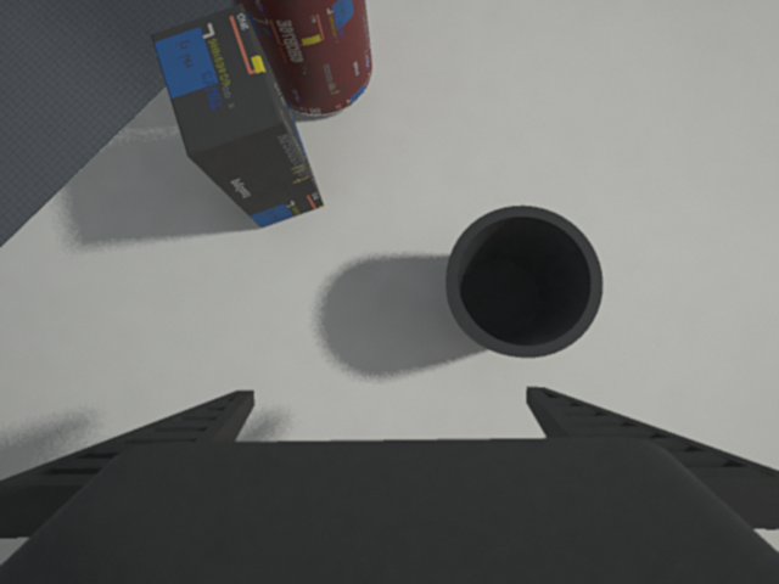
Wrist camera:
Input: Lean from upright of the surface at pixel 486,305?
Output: 90 deg
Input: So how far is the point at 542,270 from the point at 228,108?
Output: 13.9 centimeters
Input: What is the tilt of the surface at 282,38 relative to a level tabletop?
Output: 90 deg
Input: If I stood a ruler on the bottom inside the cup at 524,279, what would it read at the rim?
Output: 4.4 centimeters
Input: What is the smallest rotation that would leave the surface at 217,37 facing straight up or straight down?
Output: 0 deg
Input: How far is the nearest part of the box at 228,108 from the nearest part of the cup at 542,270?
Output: 6.7 centimeters
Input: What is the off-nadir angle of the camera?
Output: 10 deg
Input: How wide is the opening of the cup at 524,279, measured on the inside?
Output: 4.8 centimeters
